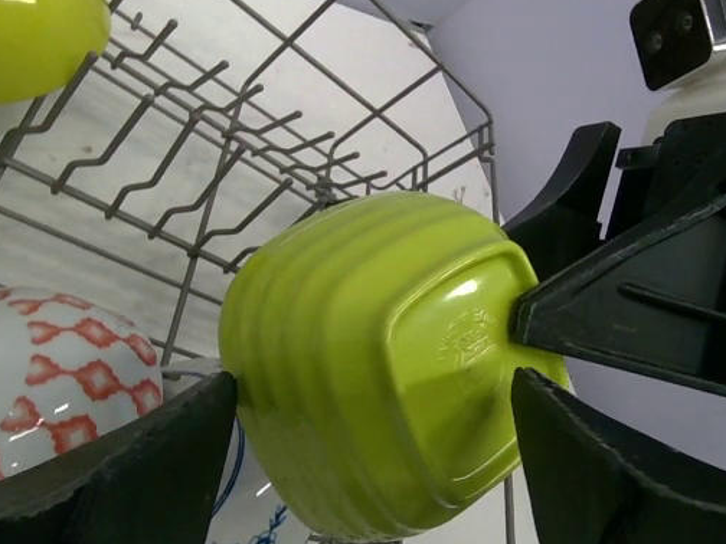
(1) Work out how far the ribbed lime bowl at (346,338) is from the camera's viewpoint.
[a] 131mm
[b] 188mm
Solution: a
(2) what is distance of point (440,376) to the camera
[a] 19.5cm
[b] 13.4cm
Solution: b
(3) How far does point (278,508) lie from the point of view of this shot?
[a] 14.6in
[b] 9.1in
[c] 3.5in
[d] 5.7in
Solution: b
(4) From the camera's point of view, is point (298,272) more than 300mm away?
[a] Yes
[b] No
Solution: b
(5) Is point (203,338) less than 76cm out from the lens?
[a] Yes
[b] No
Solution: a
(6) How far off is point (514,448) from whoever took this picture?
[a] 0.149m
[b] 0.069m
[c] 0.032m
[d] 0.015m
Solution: a
